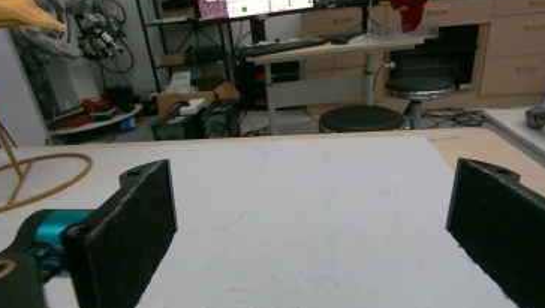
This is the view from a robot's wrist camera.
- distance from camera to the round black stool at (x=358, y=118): 1201 millimetres
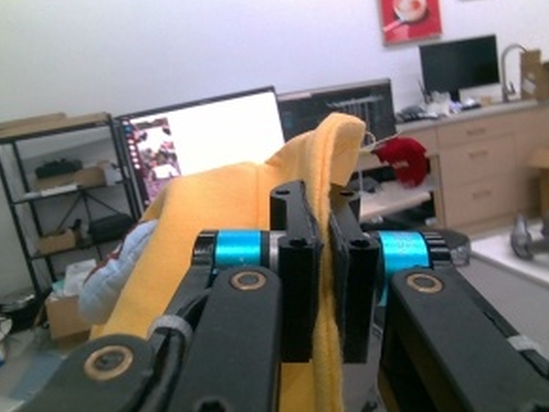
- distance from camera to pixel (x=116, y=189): 2907 millimetres
